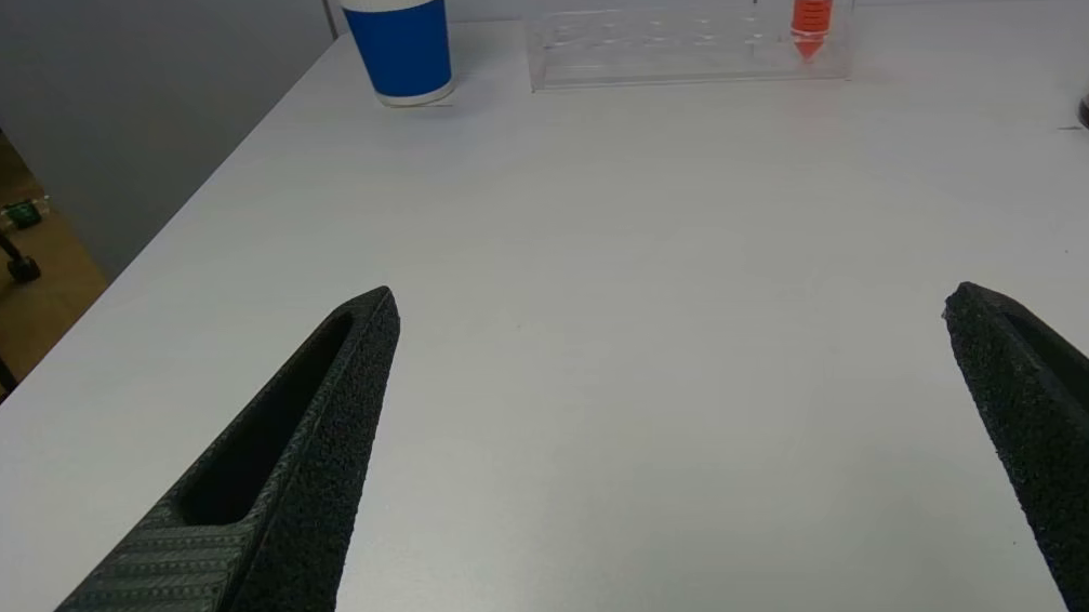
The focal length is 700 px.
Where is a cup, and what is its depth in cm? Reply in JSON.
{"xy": [397, 23], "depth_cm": 47.8}
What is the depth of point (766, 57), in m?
0.533
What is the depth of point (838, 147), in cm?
44.5
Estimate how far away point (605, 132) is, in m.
0.478
